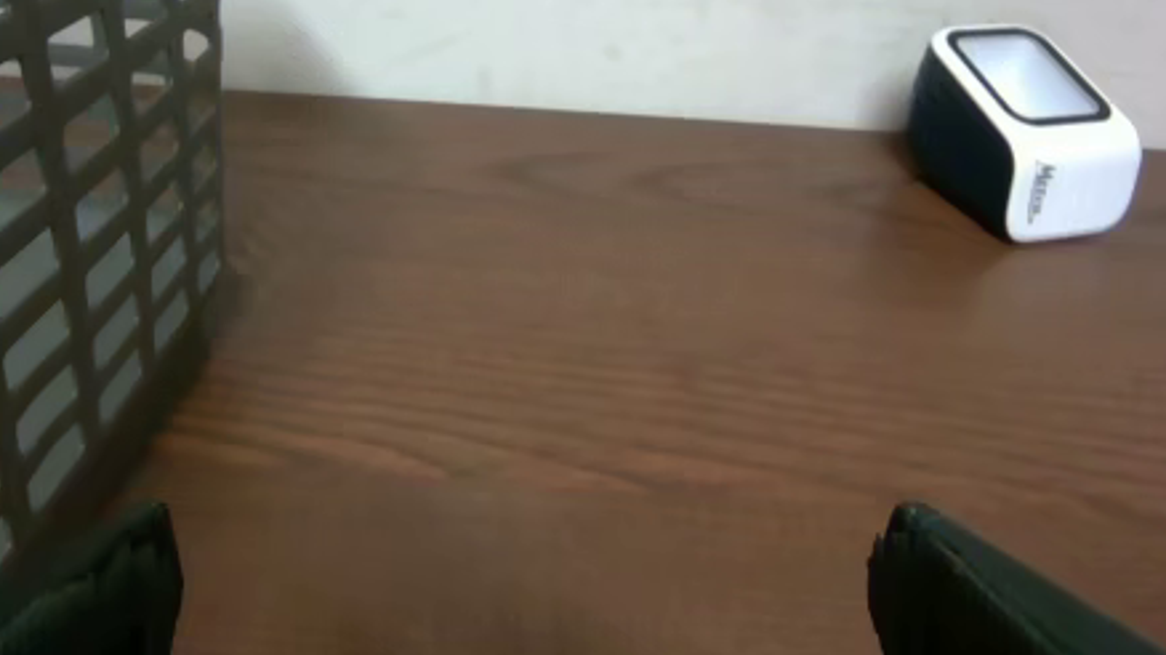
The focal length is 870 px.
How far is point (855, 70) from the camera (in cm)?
59.2
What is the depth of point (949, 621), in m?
0.079
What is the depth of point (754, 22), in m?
0.578
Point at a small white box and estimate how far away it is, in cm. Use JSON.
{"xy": [1026, 145], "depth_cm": 45.6}
